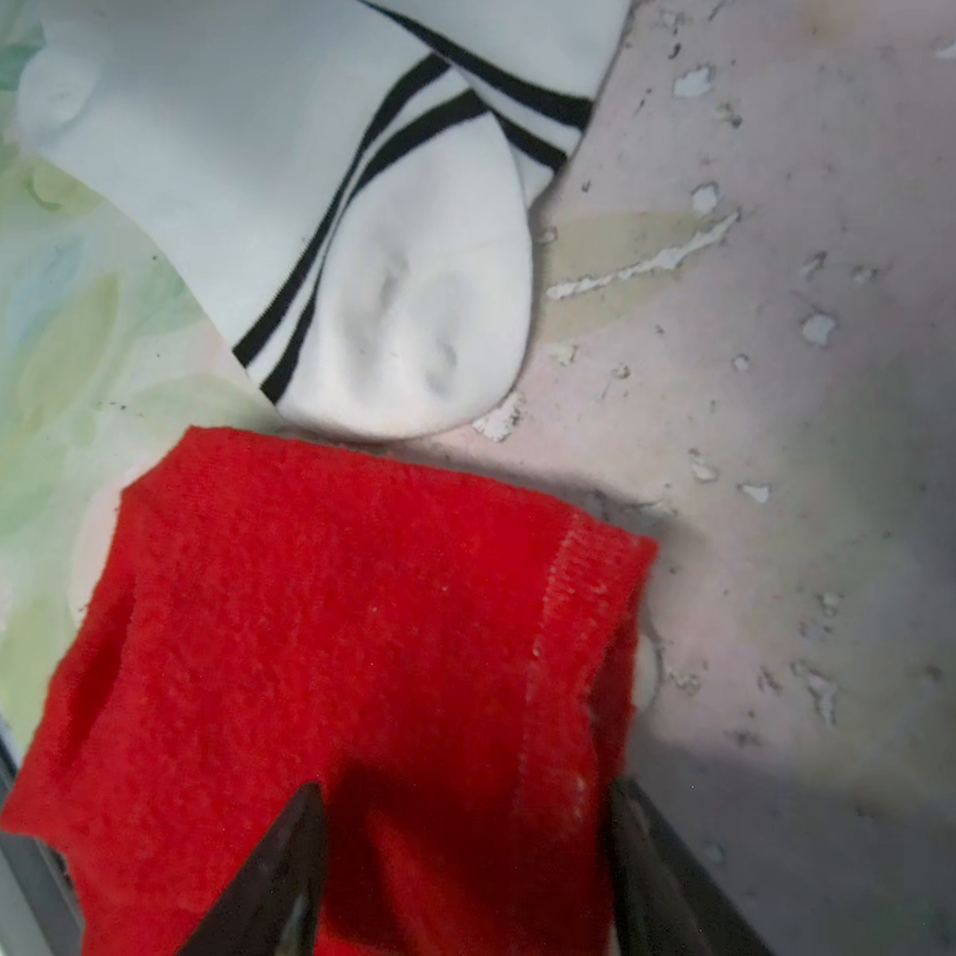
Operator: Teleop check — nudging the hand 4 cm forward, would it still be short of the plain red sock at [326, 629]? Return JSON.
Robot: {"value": false}
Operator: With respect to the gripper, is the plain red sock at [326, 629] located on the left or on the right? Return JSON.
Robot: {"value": "left"}
